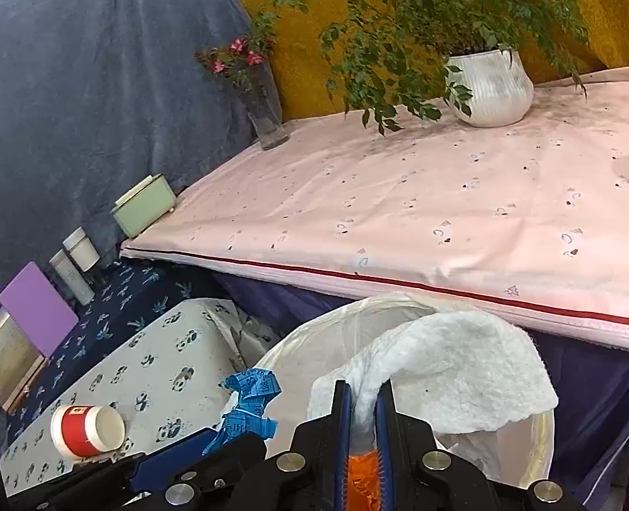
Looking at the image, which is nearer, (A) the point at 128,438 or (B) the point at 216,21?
(A) the point at 128,438

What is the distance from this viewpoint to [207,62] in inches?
41.64

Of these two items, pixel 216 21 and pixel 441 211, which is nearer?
pixel 441 211

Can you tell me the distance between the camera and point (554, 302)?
8.39 inches

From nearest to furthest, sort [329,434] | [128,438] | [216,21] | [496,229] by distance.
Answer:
[329,434] → [496,229] → [128,438] → [216,21]

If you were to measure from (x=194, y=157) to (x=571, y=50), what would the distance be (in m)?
1.158

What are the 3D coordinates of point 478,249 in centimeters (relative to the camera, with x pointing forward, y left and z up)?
(28.8, -14.0, 0.8)

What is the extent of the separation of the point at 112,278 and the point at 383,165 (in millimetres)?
938

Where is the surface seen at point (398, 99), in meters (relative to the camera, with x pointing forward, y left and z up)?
(0.557, -0.132, 0.268)

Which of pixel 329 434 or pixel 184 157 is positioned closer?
pixel 329 434

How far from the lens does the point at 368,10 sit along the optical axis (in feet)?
2.140

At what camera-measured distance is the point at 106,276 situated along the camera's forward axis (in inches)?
41.75

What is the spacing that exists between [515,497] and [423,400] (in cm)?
6.8

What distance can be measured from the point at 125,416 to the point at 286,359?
0.791 ft

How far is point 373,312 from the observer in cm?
32.7

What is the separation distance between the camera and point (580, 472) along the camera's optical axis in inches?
17.34

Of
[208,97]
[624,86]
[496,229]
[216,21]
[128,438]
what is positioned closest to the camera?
[496,229]

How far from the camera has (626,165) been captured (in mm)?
306

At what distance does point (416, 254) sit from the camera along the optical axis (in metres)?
0.317

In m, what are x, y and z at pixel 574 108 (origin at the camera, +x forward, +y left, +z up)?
(0.492, -0.455, 0.291)

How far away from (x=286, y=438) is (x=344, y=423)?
0.237m

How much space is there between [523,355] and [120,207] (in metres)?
1.036

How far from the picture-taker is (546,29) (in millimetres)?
356
